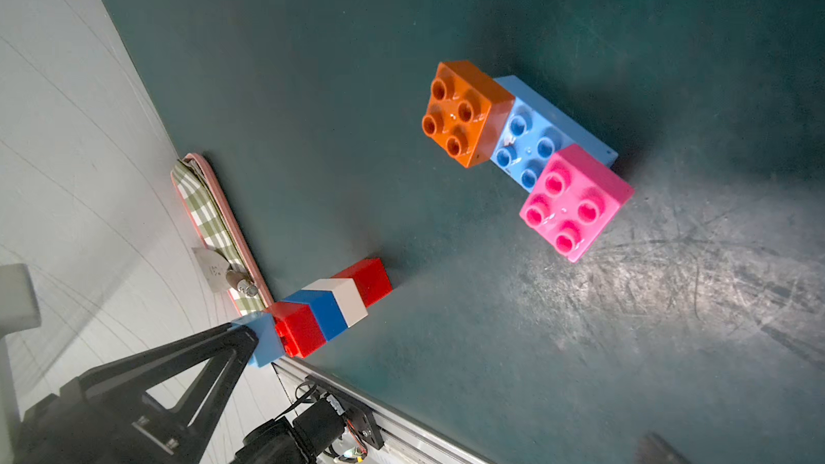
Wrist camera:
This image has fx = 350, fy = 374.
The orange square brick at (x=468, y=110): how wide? 1.4in
